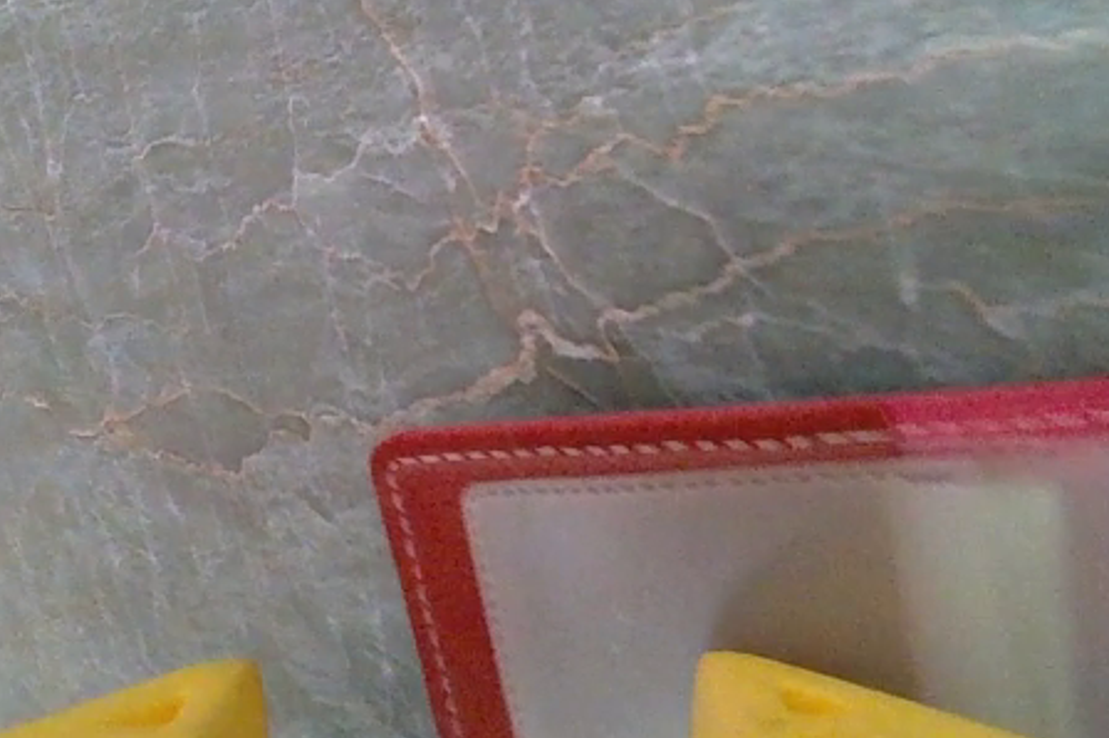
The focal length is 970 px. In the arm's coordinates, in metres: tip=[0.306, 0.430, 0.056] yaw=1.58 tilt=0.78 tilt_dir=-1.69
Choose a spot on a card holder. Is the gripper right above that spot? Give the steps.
Card holder: at (436, 590)
Going straight down, the gripper lands at: (597, 610)
Offset right in the picture: about -0.021 m
Offset up in the picture: about -0.006 m (measured in the arm's xy plane; from this camera angle, the point appears above the landing spot)
Picture right, in the arm's axes = (cos(yaw), sin(yaw)) = (cos(1.58), sin(1.58)) = (-0.009, 1.000)
Picture up, in the arm's axes = (-sin(yaw), cos(yaw)) = (-1.000, -0.009)
Move = offset right * picture right + offset up * picture up = -0.021 * (-0.009, 1.000) + (-0.006) * (-1.000, -0.009) = (0.006, -0.021) m
Target = tip + move = (0.306, 0.430) + (0.006, -0.021) = (0.312, 0.409) m
Length of the move = sqrt(0.006^2 + (-0.021)^2) = 0.022 m
Lined up (within 0.02 m)? 0.022 >= 0.02, so no
